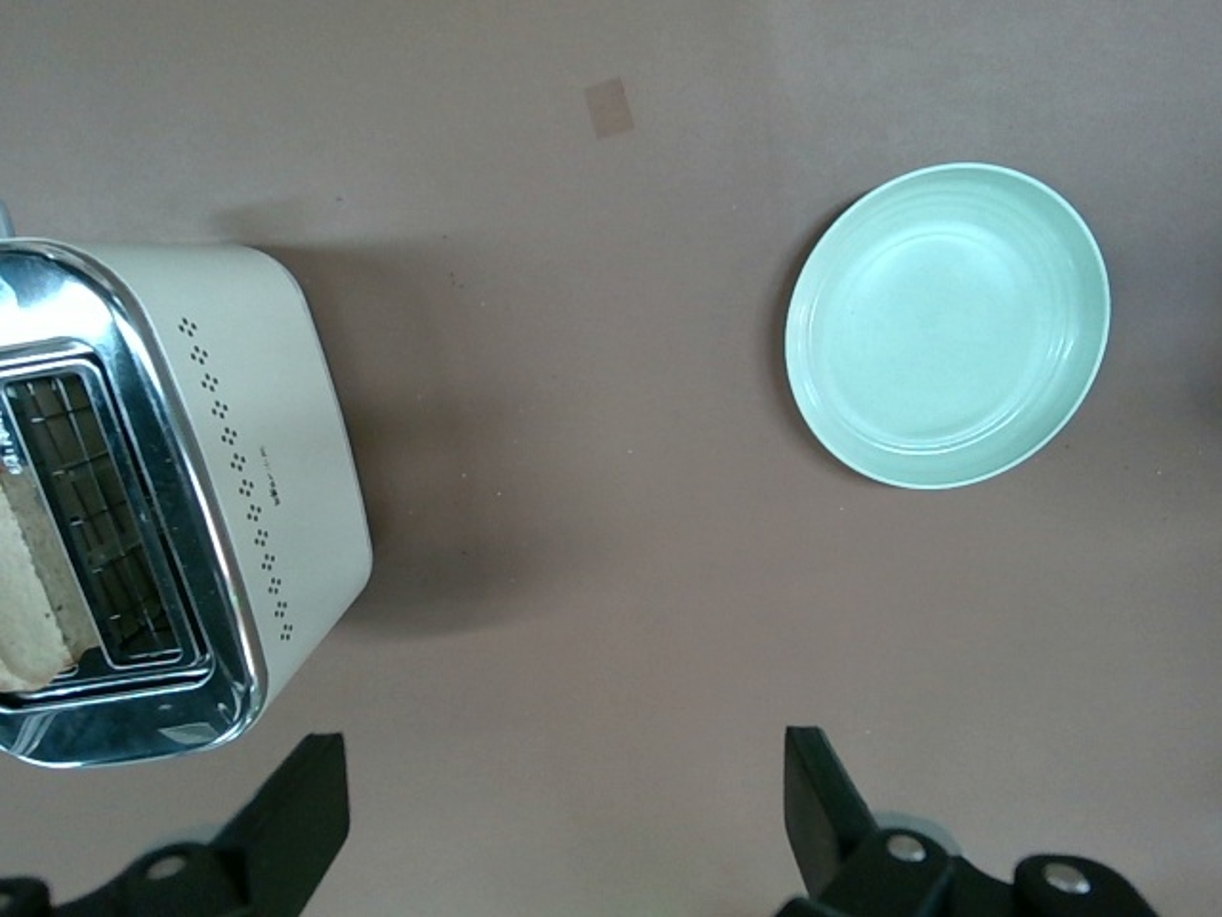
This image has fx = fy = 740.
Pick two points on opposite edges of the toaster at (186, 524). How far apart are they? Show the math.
Actual span ≈ 25.3 cm
Edges: (186, 247), (186, 751)
Span in pixels = 751 − 247 = 504 px
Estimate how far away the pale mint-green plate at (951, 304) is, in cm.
45.9
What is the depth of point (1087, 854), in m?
0.59
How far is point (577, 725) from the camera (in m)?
0.56
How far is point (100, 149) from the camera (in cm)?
45.4
